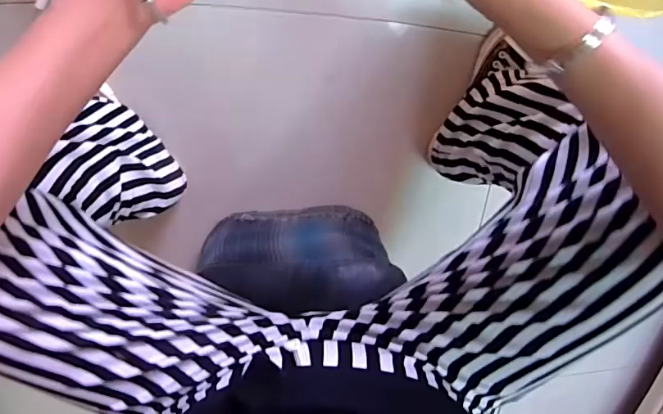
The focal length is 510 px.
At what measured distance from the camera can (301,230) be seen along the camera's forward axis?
2.113 feet

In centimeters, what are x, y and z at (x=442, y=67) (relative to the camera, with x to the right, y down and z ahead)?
(16.3, -19.1, 68.2)

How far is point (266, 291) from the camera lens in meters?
0.525

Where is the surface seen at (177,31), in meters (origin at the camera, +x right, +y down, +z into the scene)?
(-0.195, -0.229, 0.603)

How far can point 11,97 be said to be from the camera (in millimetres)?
217

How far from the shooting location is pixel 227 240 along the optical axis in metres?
0.638

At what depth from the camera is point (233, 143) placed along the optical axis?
26.26 inches

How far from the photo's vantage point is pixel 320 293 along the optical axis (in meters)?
0.531

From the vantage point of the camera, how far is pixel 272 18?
2.044ft

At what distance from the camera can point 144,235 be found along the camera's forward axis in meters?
0.694

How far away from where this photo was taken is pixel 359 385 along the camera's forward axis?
357mm
